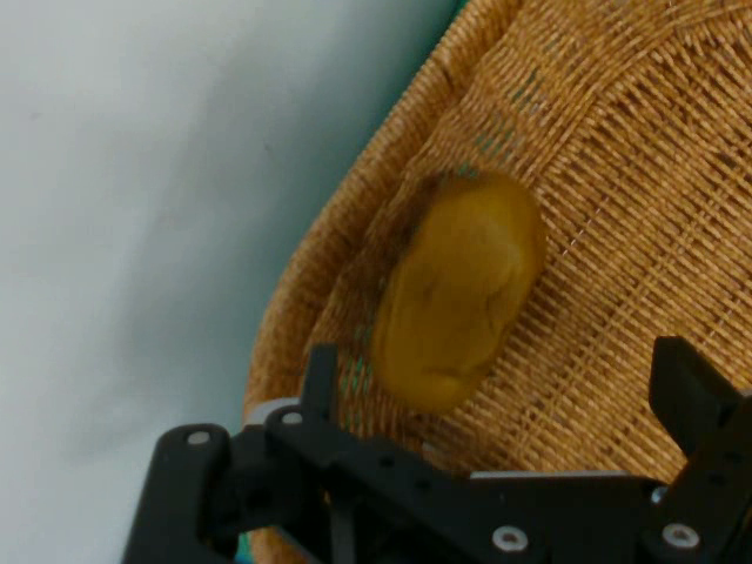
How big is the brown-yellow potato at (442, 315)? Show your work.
Real span ≈ 9.1 cm
Opposite edges: (396, 402), (516, 181)
Span in the image = √((516 − 396)² + (402 − 181)²) = 251 px
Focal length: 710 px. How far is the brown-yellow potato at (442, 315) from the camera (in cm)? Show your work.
Depth = focal length × real span ÷ span in the image = 710 × 9.1 ÷ 251 = 25.7 cm
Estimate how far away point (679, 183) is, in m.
0.28
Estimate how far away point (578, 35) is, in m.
0.28
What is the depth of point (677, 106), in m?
0.28
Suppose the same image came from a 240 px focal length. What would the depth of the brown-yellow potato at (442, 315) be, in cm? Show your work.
Depth = focal length × real span ÷ span in the image = 240 × 9.1 ÷ 251 = 8.7 cm
